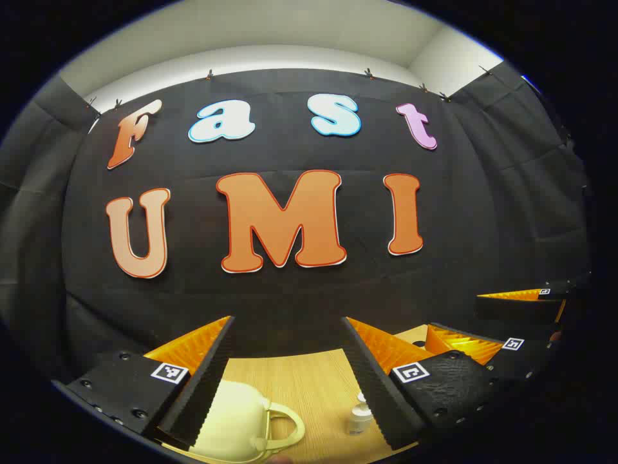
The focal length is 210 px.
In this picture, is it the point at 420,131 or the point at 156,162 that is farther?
the point at 420,131

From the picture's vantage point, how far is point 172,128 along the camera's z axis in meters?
0.553

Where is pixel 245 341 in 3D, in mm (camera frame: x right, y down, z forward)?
(-212, 437, 600)

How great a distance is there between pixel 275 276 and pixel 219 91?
0.843 meters

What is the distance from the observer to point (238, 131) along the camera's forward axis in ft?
1.940

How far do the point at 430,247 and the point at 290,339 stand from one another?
635 mm

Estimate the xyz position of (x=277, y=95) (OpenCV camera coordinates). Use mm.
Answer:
(-105, -602, 625)

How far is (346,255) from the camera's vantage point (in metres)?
0.638

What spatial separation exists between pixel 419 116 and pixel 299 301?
100.4 centimetres

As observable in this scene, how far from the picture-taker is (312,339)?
634 mm

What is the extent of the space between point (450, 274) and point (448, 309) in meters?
0.190

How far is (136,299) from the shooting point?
519 millimetres

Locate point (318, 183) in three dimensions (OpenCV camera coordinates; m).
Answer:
(0.031, -0.169, 0.626)

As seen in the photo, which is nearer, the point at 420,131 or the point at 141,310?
the point at 141,310

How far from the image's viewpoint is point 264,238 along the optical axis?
0.599 metres

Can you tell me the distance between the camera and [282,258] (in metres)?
0.605

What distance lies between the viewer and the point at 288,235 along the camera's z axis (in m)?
0.610

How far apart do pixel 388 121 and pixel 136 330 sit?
55.34 inches

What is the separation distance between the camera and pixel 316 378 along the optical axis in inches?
18.14

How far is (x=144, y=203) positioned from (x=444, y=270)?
1.154m
